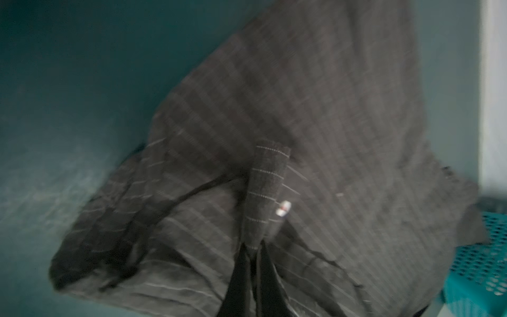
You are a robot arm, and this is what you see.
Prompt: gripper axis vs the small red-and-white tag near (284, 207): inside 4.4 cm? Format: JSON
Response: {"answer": true}

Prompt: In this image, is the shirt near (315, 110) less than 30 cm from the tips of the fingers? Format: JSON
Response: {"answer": true}

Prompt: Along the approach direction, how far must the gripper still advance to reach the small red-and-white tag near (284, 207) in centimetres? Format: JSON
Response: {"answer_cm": 5.3}

